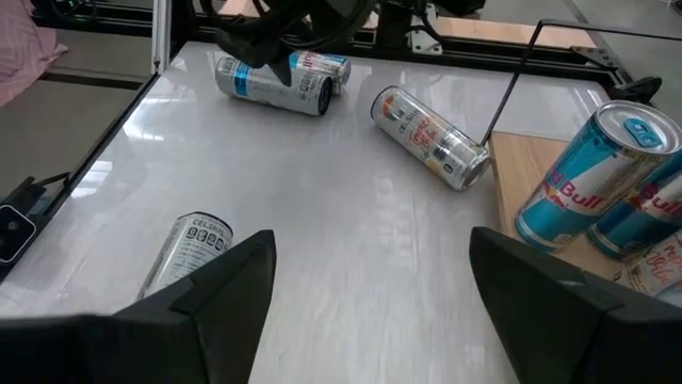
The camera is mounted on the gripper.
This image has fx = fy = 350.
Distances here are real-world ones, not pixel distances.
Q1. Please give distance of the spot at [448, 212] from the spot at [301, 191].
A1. 0.172 m

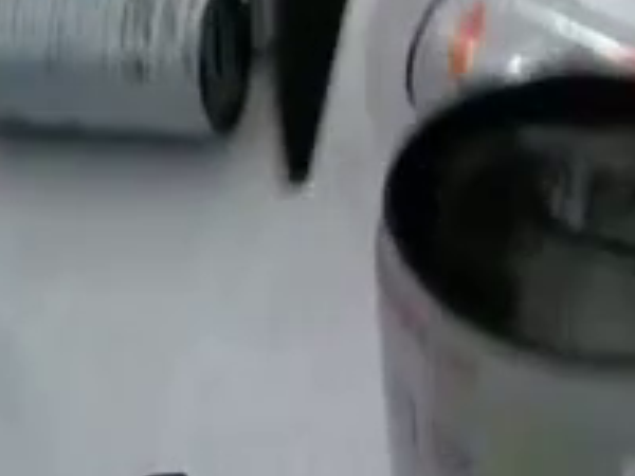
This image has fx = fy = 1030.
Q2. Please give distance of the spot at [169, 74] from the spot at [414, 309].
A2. 0.254 m

